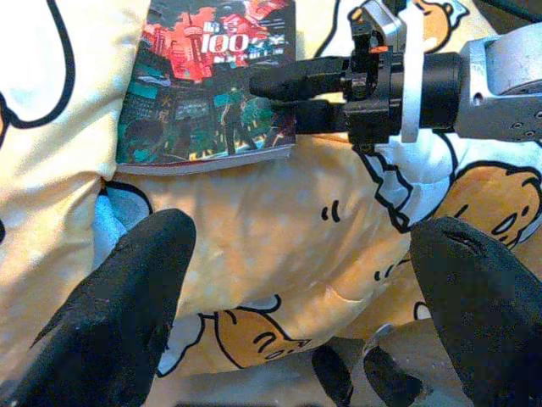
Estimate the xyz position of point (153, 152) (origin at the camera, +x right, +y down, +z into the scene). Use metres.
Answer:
(-0.089, -0.039, 0.253)

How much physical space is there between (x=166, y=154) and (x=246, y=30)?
0.465 ft

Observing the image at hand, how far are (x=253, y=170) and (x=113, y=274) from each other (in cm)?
22.6

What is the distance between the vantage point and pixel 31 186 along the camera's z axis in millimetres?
218

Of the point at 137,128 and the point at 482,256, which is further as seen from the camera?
the point at 137,128

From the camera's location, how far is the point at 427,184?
12.93 inches

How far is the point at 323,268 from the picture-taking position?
380 mm

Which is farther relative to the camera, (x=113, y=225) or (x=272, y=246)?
(x=272, y=246)

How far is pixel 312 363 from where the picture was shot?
750 mm

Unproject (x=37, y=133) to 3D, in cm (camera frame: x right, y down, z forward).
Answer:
(-15.3, -4.6, 22.1)

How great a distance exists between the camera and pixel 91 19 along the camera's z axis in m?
0.28

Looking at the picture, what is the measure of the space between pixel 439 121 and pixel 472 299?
0.17 meters

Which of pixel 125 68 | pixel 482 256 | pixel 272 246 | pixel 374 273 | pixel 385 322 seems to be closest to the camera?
pixel 482 256

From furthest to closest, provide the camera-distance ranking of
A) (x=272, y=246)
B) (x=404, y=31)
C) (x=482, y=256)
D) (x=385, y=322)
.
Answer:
(x=385, y=322)
(x=272, y=246)
(x=404, y=31)
(x=482, y=256)

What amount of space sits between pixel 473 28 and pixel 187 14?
1.129 feet

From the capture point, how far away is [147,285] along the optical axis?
70 mm

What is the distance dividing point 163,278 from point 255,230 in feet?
0.75

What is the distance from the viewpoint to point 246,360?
485 mm

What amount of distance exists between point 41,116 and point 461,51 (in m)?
0.27

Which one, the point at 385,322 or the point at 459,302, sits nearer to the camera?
the point at 459,302

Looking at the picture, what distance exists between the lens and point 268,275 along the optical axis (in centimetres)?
33.6

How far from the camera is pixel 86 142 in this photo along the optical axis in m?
0.23

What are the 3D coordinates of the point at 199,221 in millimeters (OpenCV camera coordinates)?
(-63, 14, 290)
